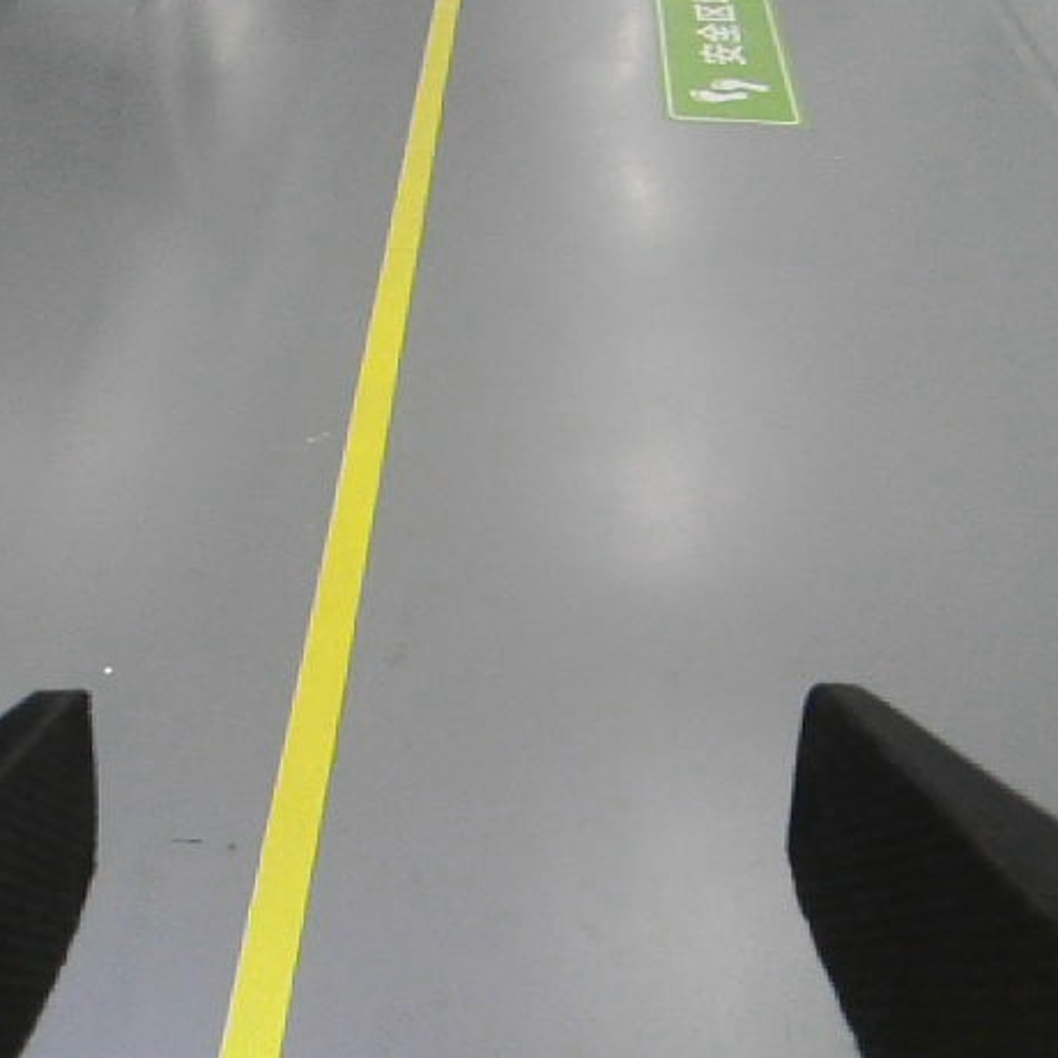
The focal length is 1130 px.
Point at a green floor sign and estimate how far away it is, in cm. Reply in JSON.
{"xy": [727, 74], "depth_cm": 246.0}
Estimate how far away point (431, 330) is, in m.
1.792
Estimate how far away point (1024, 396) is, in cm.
171.8
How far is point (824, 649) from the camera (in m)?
1.370
